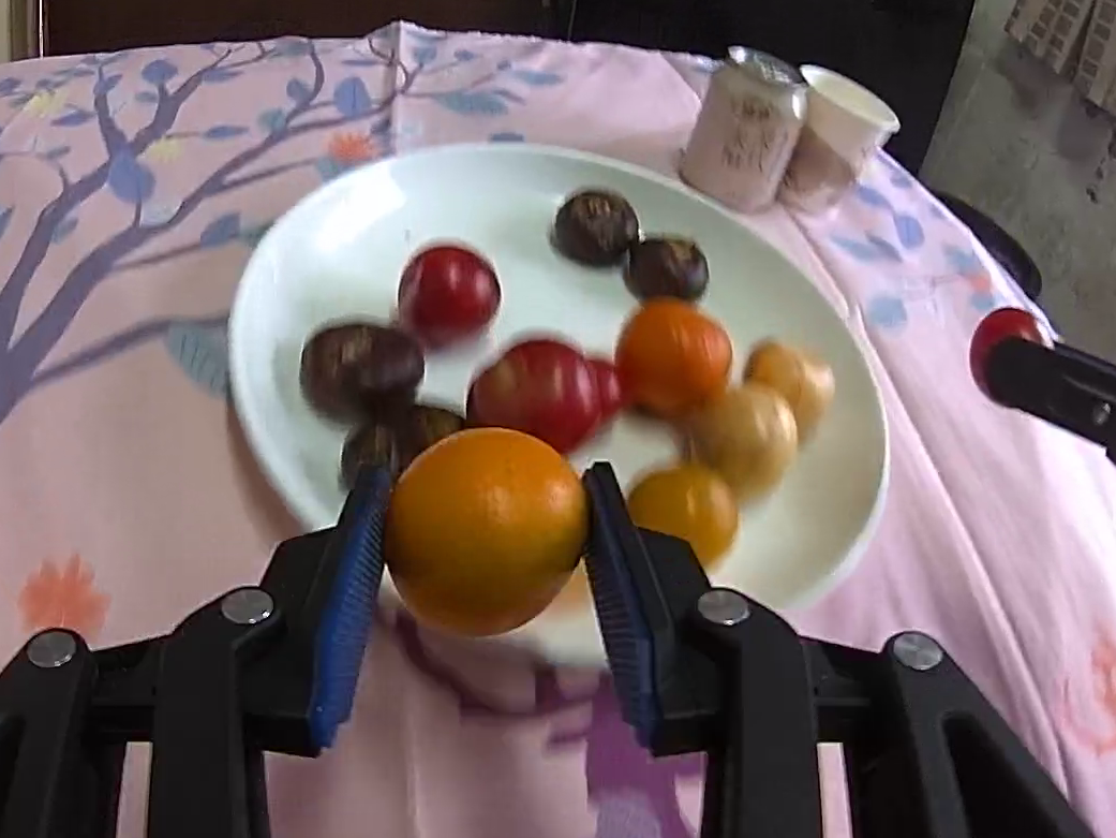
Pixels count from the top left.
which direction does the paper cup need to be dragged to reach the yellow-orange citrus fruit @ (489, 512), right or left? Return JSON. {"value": "left"}
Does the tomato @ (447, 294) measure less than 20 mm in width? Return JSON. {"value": false}
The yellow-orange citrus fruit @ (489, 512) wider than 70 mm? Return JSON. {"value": false}
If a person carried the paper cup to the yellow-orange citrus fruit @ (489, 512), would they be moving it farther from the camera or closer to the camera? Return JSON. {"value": "closer"}
